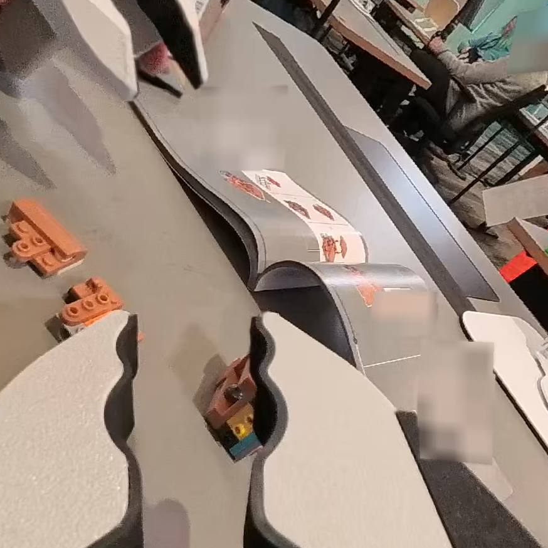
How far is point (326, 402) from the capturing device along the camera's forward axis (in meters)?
0.096

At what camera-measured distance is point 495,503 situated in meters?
0.079

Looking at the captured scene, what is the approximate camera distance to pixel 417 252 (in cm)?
51.7

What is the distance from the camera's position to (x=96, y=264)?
225mm

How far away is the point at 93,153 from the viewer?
0.284 metres

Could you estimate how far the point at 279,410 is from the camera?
92mm

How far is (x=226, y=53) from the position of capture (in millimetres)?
552

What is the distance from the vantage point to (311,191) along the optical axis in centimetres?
44.8
